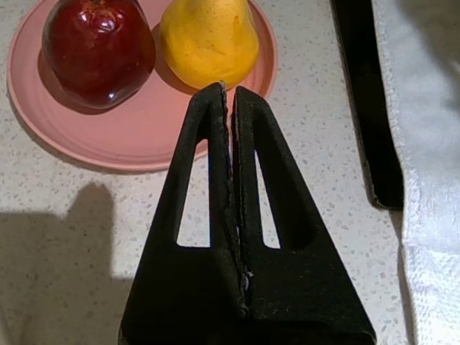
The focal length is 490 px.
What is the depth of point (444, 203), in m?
0.312
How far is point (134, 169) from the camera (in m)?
0.334
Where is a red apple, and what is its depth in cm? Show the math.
Position in the image: (97, 44)
Opposite edges: (48, 15), (146, 80)
Size in pixels = √((146 − 48)² + (80 − 15)²) = 118 px
Real size ≈ 7.5 cm
Depth = focal length × real size / size in pixels = 490 × 7.5 / 118 = 31.1 cm
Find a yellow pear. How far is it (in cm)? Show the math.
Position in the image: (210, 33)
Opposite edges: (160, 42), (255, 26)
Size in pixels = √((255 − 160)² + (42 − 26)²) = 96 px
Real size ≈ 6.7 cm
Depth = focal length × real size / size in pixels = 490 × 6.7 / 96 = 34.2 cm
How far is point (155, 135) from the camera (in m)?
0.343
